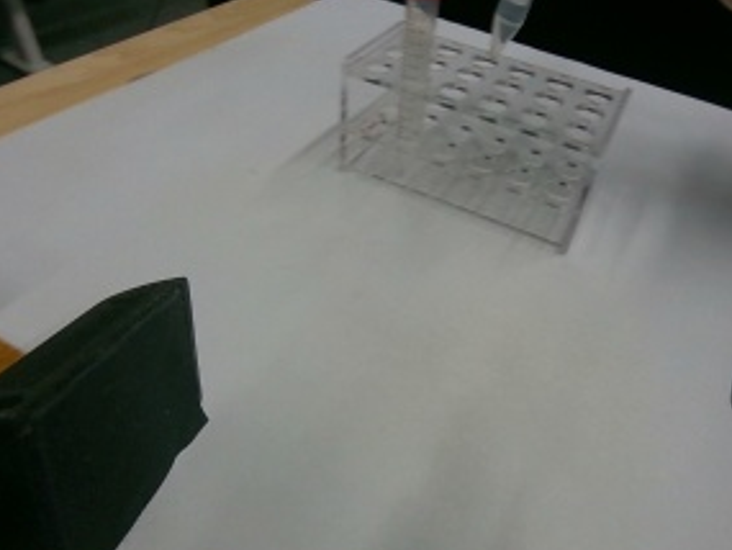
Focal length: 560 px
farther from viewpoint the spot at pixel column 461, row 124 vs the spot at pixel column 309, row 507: the spot at pixel column 461, row 124
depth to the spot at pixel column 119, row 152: 0.369 metres
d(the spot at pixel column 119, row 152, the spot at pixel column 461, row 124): 0.218 metres
